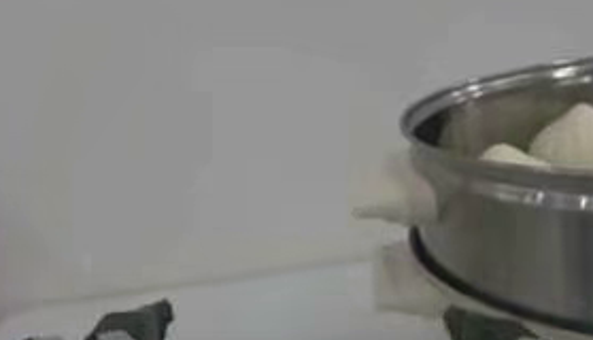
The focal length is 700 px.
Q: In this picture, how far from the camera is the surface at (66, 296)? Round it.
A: ~30 inches
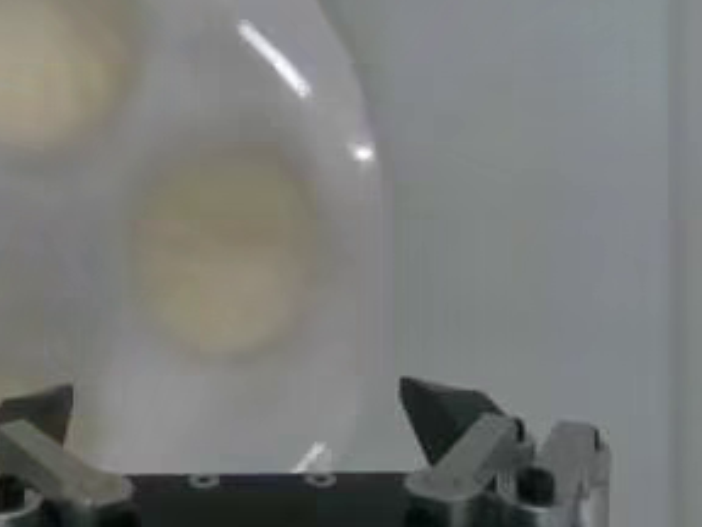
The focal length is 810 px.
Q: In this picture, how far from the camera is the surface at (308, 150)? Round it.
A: ~14 inches
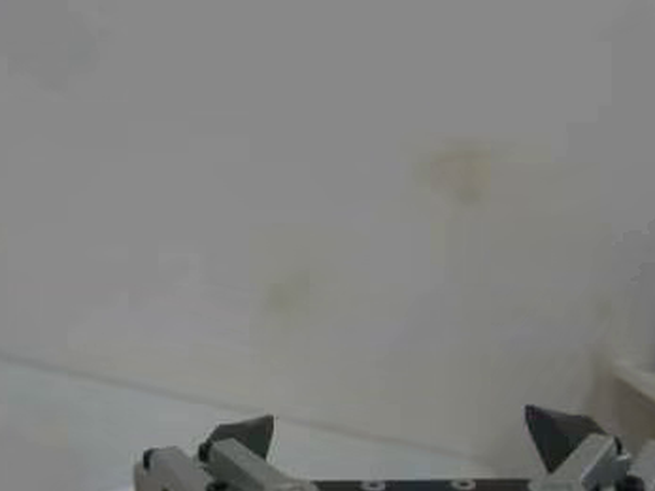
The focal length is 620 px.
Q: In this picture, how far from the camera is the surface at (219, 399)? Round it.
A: ~28 inches
